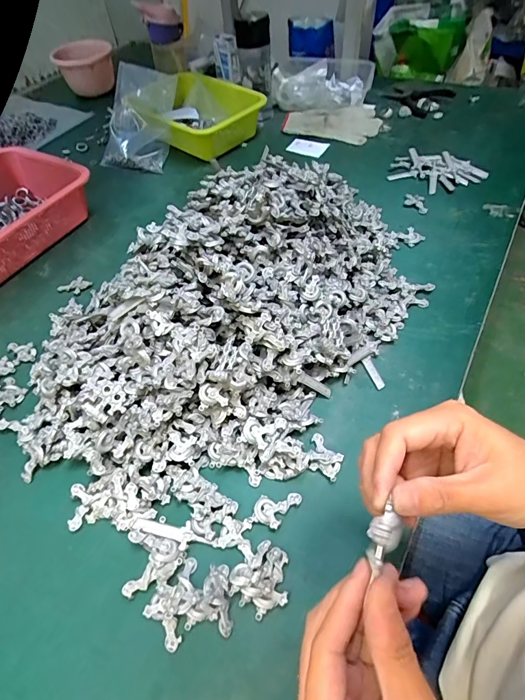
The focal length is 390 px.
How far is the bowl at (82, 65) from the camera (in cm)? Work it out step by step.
Endpoints: (50, 60), (112, 60)
Actual span ≈ 16.2 cm
Span in pixels = 112 - 50 = 62 px
Depth = focal length × actual span / span in pixels = 390 × 16.2 / 62 = 101.9 cm
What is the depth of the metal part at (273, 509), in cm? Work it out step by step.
Endpoints: (296, 493), (266, 526)
Actual span ≈ 4.2 cm
Span in pixels = √((296 - 266)² + (526 - 493)²) = 45 px
Depth = focal length × actual span / span in pixels = 390 × 4.2 / 45 = 36.4 cm
